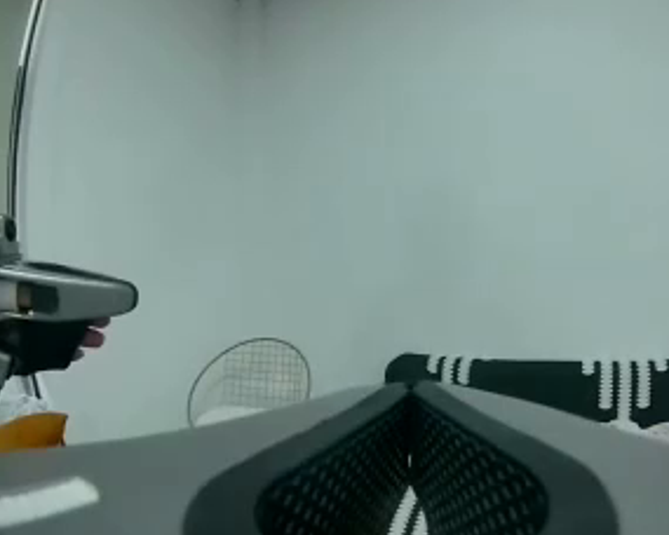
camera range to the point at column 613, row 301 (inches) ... 45.8
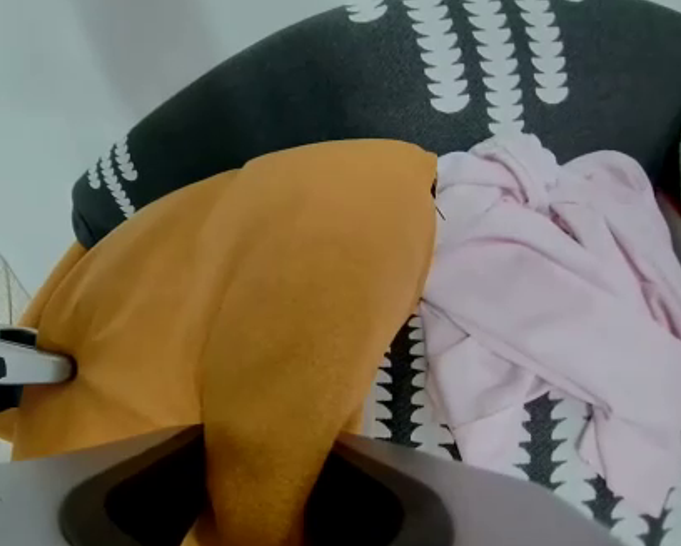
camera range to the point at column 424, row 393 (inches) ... 10.2
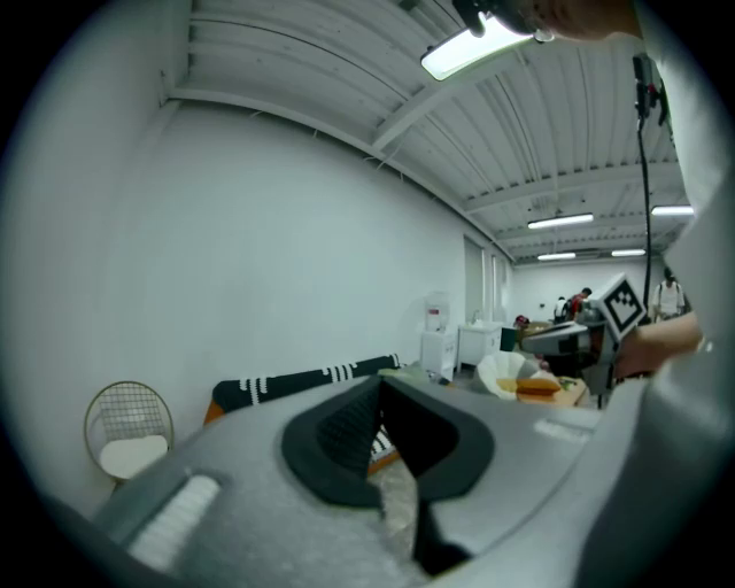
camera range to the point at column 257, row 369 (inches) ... 46.0
